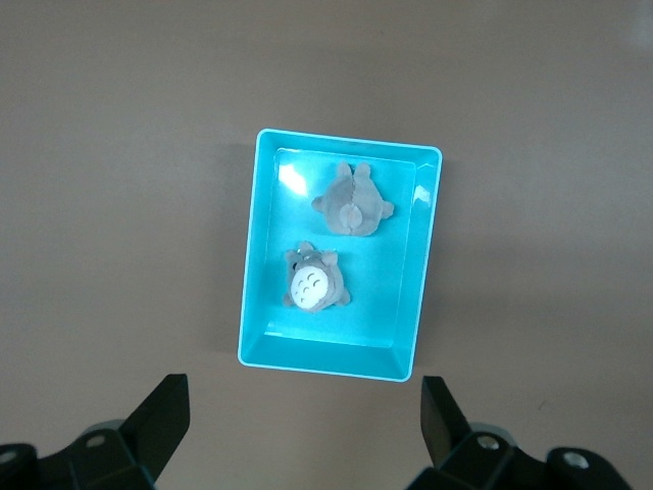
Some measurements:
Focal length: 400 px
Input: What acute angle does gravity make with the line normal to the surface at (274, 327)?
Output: 3°
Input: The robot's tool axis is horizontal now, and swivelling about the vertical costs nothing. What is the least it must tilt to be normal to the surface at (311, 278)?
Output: 76°
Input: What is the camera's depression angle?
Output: 84°
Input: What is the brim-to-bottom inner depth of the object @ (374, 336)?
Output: 9.6 centimeters
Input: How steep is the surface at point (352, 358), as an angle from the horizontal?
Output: 86°
